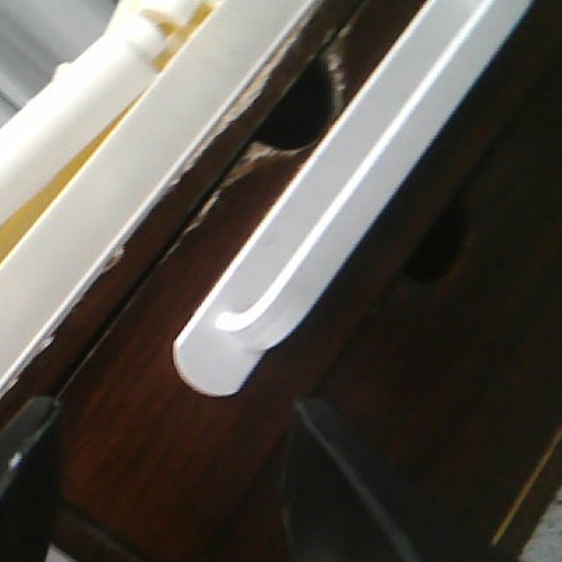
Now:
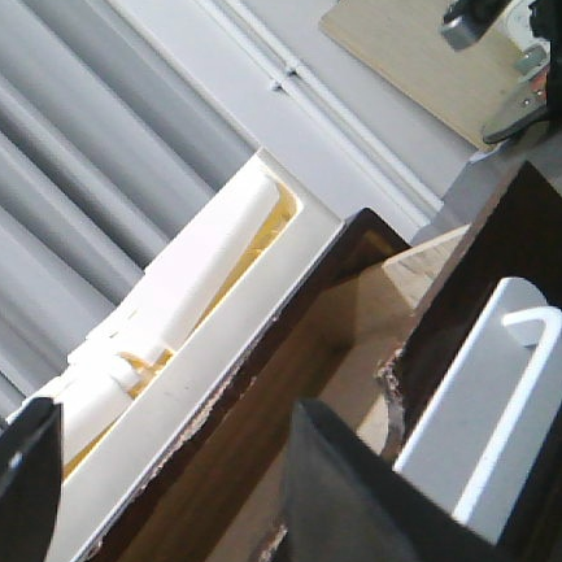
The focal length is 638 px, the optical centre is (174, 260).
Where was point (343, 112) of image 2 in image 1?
out of view
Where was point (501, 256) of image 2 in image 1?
out of view
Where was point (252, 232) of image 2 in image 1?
out of view
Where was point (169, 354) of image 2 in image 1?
[209, 7]
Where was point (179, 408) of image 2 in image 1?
[224, 80]
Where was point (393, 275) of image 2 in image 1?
out of view
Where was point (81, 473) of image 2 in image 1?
[92, 167]
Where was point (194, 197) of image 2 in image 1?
out of view
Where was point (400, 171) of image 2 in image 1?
out of view
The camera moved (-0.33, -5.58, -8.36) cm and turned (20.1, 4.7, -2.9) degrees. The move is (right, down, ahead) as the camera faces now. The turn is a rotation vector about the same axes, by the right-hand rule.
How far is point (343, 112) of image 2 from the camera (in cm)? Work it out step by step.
In image 1: out of view, so can't triangulate
Depth: about 112.6 cm
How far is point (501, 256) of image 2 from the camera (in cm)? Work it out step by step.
In image 1: out of view, so can't triangulate
Depth: about 27.4 cm
